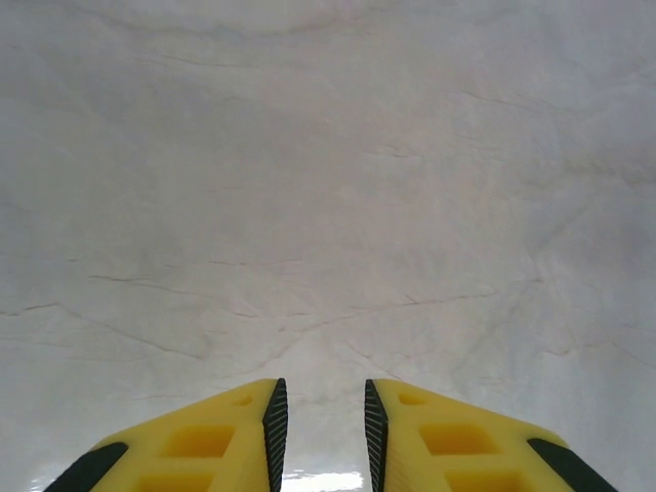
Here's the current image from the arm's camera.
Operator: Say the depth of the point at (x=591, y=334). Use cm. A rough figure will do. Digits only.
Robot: 28
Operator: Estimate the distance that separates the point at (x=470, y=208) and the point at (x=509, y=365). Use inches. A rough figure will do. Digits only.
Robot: 4
